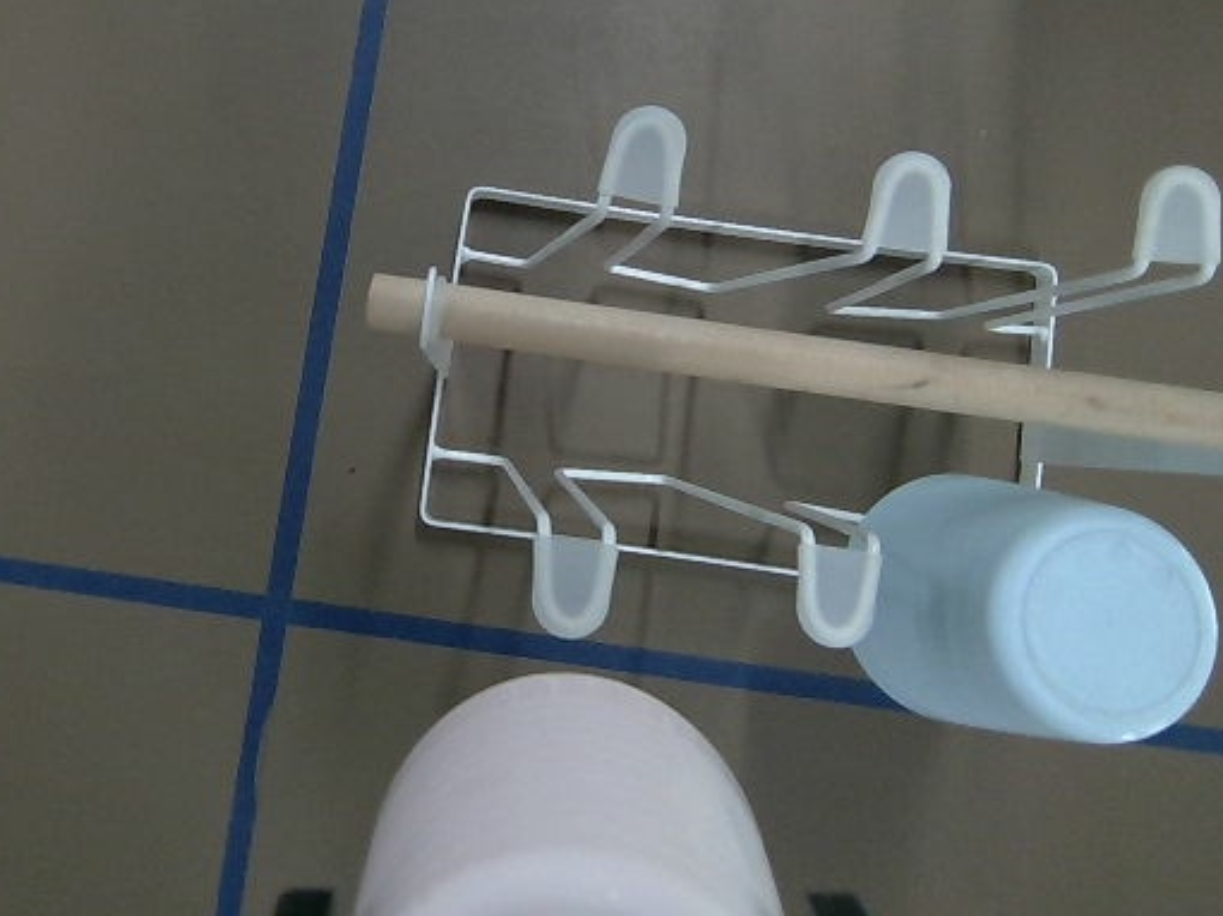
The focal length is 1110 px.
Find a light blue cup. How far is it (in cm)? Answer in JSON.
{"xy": [1037, 615], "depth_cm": 26.6}
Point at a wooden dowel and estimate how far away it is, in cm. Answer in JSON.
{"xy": [600, 334], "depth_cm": 26.1}
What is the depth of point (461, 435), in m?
0.430
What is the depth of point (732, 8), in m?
0.447
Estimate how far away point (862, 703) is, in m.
0.420
